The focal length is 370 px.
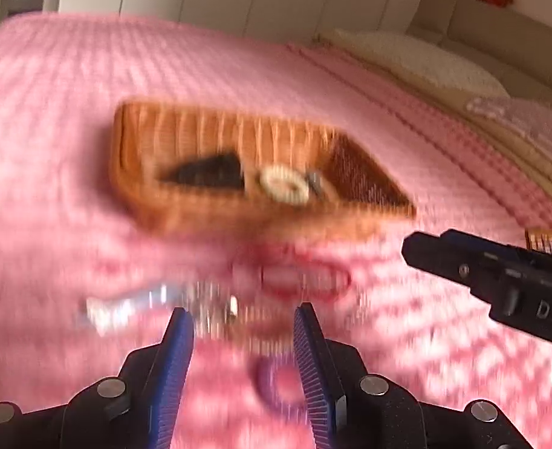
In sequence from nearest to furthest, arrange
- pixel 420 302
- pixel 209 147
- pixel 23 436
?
pixel 23 436
pixel 420 302
pixel 209 147

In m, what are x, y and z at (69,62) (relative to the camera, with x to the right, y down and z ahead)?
(-0.394, -0.316, 0.590)

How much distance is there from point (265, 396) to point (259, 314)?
7.0 cm

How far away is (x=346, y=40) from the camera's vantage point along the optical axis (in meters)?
1.498

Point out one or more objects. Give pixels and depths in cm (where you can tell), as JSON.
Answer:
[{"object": "red bracelet", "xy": [294, 276]}, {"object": "purple coil tie", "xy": [269, 389]}, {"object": "small orange pack", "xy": [548, 242], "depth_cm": 55.3}, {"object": "wicker basket", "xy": [221, 221], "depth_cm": 29.7}, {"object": "cream coil hair tie", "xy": [285, 186]}]

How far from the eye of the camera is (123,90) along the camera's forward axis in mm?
536

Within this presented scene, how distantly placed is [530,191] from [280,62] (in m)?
0.829

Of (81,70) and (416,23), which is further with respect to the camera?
(416,23)

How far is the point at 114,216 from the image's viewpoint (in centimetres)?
29.9

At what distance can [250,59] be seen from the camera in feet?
3.257

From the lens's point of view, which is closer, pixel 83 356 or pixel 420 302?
pixel 83 356

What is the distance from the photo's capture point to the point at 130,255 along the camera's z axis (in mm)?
272

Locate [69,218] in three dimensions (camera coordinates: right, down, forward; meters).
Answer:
(-0.172, -0.005, 0.277)

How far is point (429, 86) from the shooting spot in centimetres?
112.3

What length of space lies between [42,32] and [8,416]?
1.065 metres

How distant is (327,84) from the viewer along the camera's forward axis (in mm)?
1025

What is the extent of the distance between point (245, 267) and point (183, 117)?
0.643 ft

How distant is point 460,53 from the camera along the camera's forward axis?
1.566m
